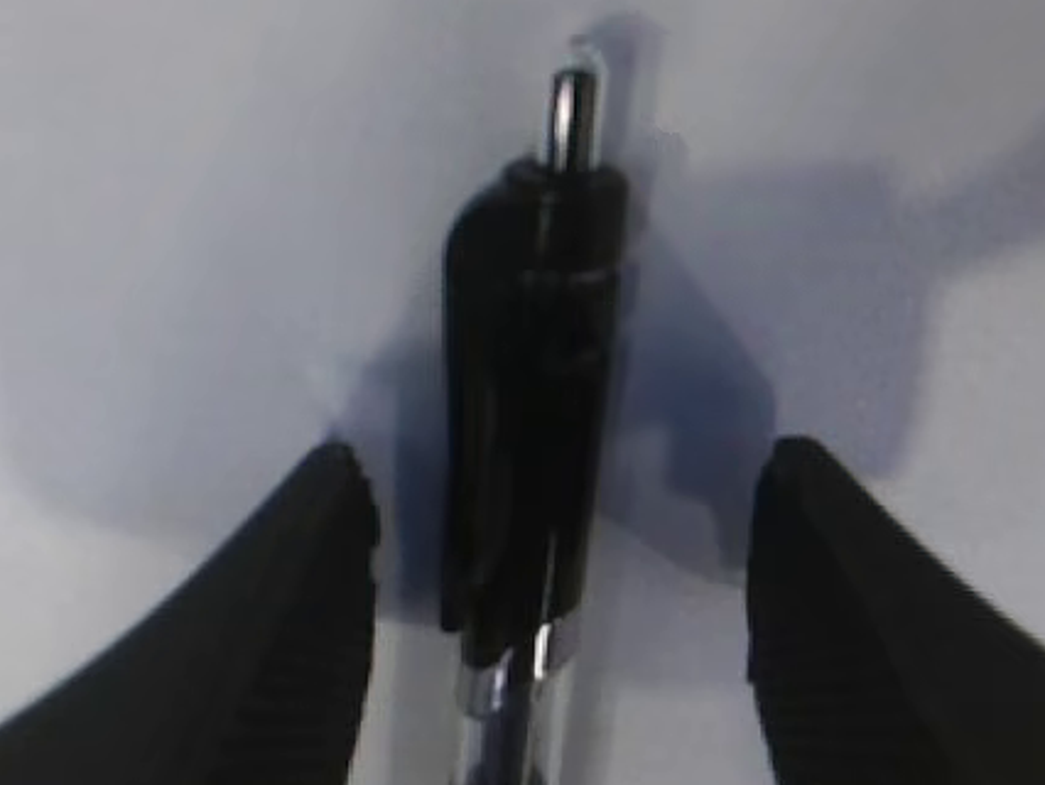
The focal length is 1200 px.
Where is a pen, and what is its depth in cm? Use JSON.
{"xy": [531, 271], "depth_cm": 10.4}
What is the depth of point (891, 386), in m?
0.118
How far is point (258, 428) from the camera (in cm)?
11.6
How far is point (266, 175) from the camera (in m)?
0.109
